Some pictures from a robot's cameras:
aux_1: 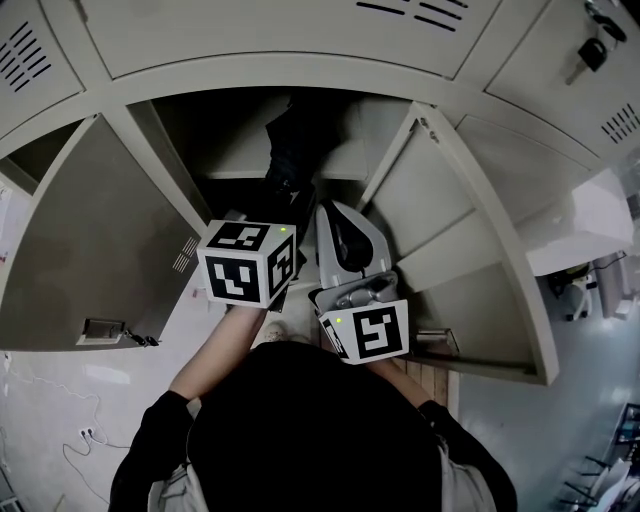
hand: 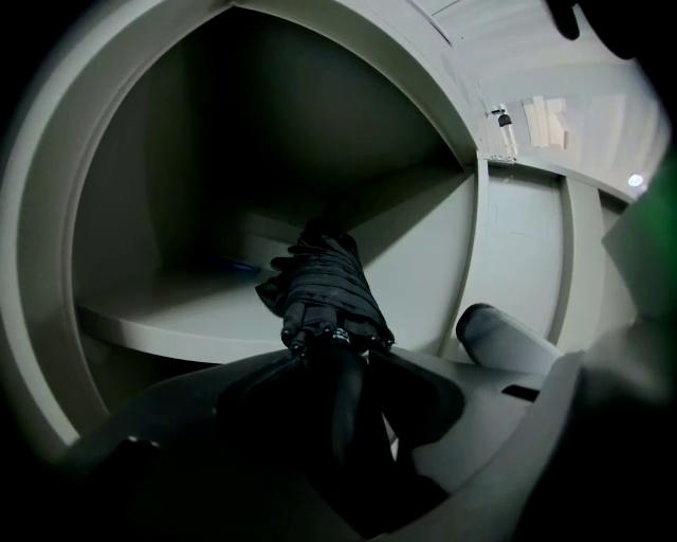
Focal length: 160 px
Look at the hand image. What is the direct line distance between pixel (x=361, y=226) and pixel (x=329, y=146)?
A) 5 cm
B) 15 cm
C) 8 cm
B

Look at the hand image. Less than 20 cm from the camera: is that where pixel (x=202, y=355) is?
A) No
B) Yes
B

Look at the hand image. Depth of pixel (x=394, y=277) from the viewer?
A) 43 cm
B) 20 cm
B

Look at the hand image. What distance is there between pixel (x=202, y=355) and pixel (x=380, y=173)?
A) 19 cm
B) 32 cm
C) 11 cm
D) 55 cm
B

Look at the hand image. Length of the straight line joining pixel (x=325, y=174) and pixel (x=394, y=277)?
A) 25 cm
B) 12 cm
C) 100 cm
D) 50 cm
A

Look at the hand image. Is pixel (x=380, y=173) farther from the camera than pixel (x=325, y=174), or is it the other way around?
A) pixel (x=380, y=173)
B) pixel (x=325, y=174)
B

